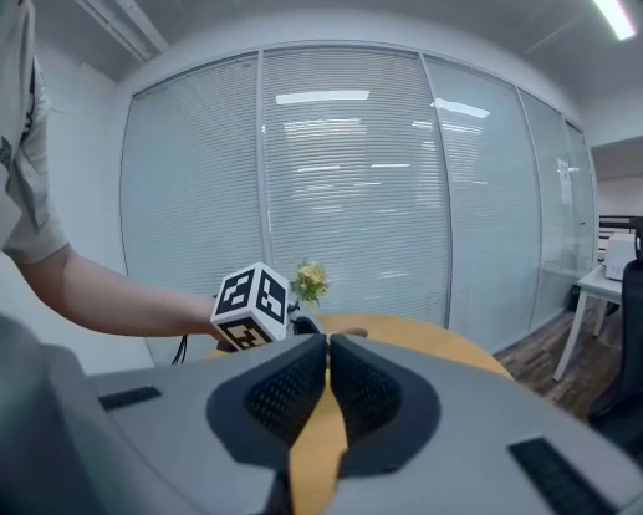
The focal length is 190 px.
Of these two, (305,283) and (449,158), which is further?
(449,158)

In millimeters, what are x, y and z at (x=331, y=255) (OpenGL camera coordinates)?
(54, 10, -1007)

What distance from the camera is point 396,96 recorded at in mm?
858

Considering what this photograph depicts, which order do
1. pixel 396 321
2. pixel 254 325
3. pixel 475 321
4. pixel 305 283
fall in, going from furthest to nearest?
pixel 475 321, pixel 396 321, pixel 305 283, pixel 254 325

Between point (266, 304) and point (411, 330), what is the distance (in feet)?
2.301

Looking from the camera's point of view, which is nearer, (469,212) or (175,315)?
(175,315)

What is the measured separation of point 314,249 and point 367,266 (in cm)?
31.2

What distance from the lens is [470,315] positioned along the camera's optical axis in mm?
1103

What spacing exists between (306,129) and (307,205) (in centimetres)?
42.8

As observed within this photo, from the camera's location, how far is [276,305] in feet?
0.719

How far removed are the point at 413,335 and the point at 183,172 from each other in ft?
4.701

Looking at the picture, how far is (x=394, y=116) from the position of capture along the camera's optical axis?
0.882 meters

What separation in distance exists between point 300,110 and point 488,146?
130.5 centimetres

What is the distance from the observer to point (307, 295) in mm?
621

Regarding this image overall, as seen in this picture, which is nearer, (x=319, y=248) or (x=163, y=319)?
(x=163, y=319)

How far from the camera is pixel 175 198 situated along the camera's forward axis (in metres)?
0.918

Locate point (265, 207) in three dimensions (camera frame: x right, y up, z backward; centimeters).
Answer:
(-29.8, 26.4, -94.8)

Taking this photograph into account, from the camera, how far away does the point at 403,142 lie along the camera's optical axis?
911 millimetres

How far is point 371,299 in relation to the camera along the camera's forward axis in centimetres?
105.7

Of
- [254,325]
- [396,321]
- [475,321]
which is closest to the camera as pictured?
[254,325]

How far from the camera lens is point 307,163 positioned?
3.023 ft

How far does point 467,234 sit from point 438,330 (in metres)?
0.723

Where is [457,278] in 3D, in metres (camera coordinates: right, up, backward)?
(0.870, -0.146, -1.048)
